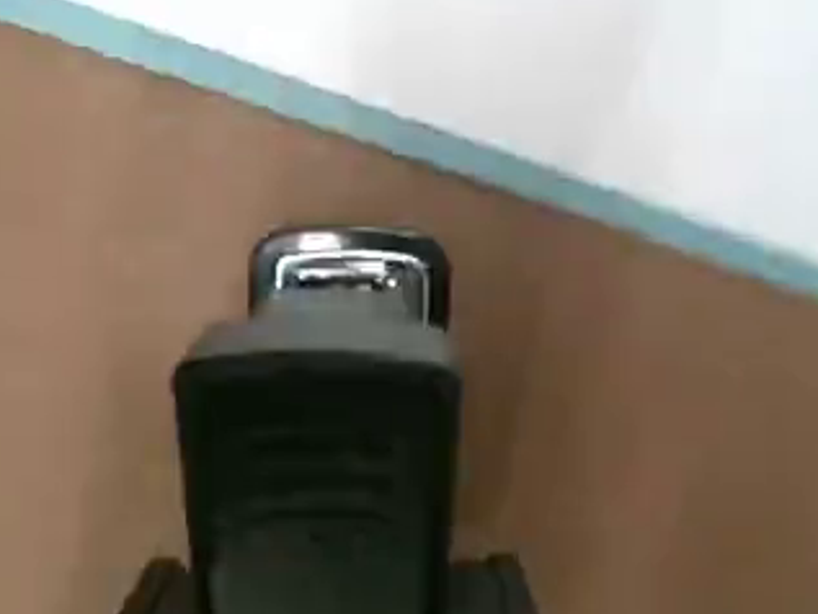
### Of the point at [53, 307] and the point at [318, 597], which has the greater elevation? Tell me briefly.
The one that's higher is the point at [318, 597].

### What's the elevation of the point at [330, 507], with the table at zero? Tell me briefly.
Measured up from the table, the point at [330, 507] is at 141mm.

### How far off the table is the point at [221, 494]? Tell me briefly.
Relative to the table, the height of the point at [221, 494] is 140mm.

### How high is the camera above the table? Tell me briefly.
The lens's height over the table is 250mm.

